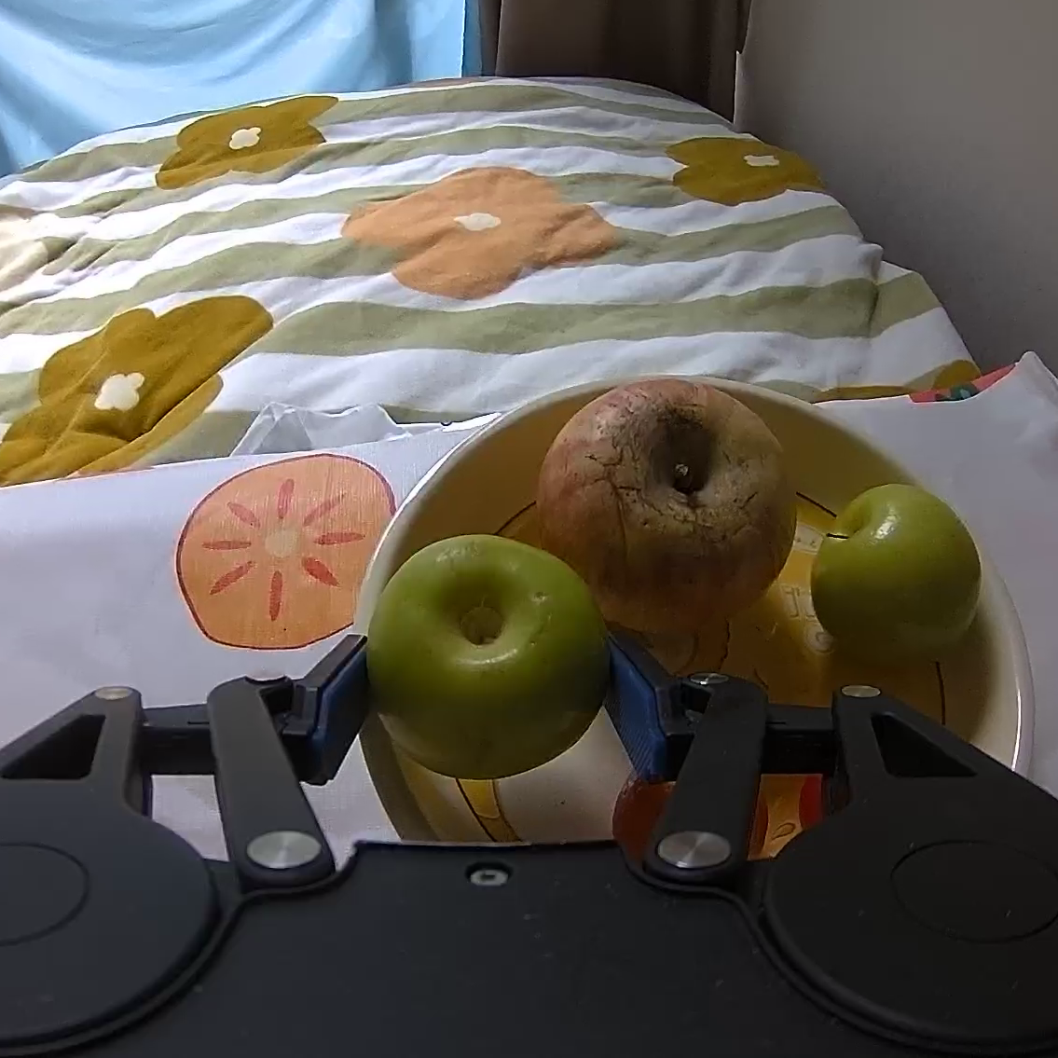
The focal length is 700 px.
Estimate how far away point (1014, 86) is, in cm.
54.5
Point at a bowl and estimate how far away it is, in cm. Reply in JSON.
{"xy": [482, 487], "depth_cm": 21.8}
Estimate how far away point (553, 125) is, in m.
0.905
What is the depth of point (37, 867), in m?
0.050
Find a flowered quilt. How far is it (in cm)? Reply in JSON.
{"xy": [487, 243], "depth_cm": 70.0}
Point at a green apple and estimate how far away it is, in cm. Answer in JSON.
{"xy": [487, 655], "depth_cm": 12.5}
